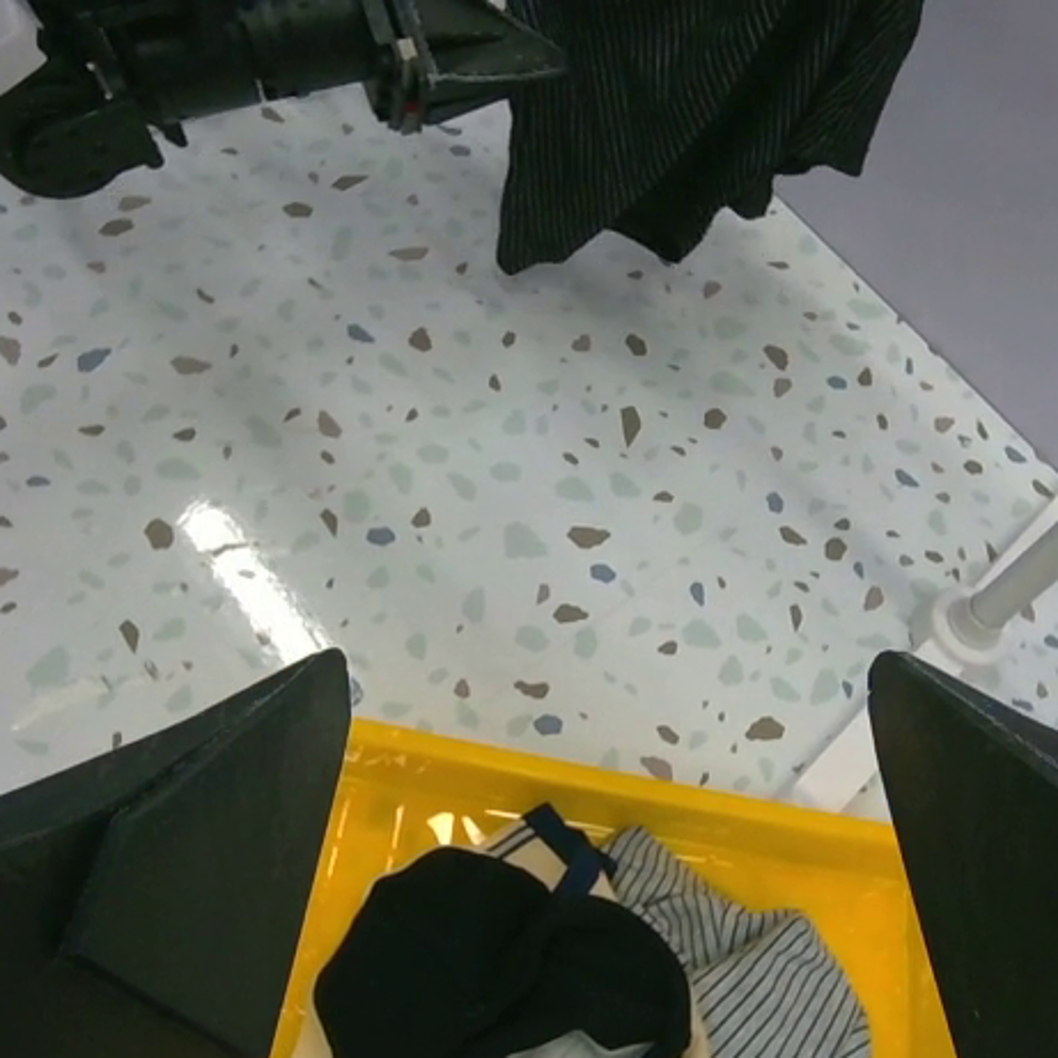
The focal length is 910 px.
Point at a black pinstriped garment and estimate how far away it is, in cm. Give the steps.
Position in the image: (687, 102)
Edges: (512, 136), (870, 136)
Size in the image = 870 - 512 = 358 px
Real size: about 20.6 cm
Depth = focal length * real size / size in the image = 910 * 20.6 / 358 = 52.4 cm
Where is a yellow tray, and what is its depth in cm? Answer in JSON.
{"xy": [418, 792], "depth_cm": 45.8}
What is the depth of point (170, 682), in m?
0.458
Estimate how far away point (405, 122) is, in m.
0.470
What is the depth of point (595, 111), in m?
0.496
